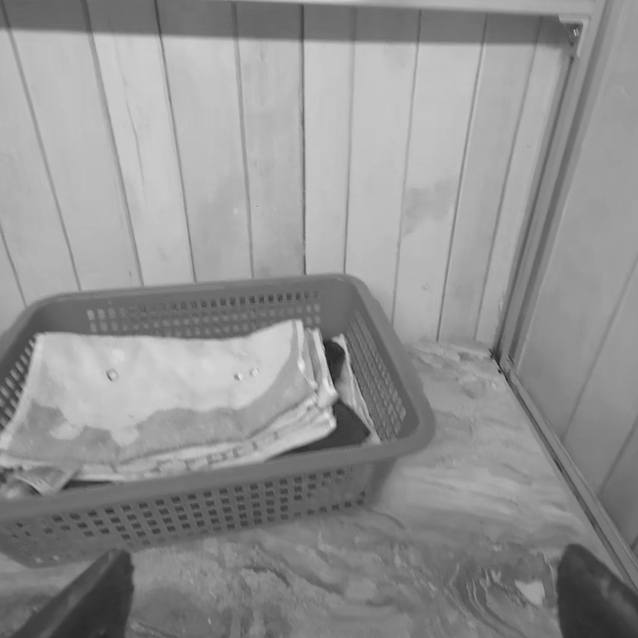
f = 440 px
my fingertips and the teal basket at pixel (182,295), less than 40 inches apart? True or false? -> true
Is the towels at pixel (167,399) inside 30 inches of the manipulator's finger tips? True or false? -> true
